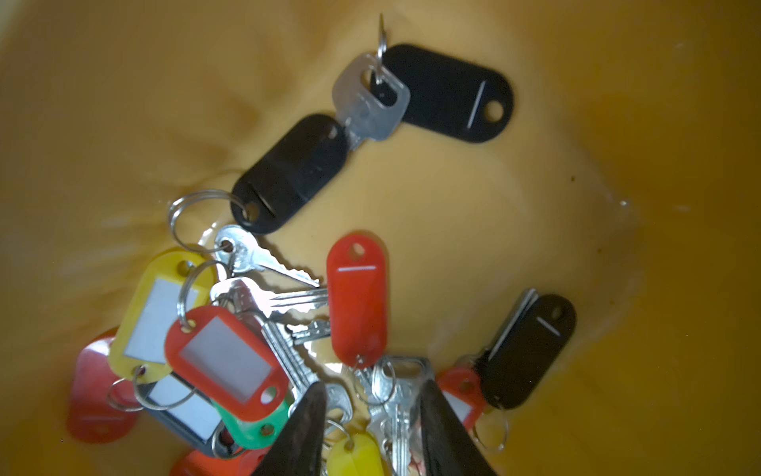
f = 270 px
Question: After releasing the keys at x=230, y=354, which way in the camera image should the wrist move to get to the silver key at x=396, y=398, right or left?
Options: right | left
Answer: right

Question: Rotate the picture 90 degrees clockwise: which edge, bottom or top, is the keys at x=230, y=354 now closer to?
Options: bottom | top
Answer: top

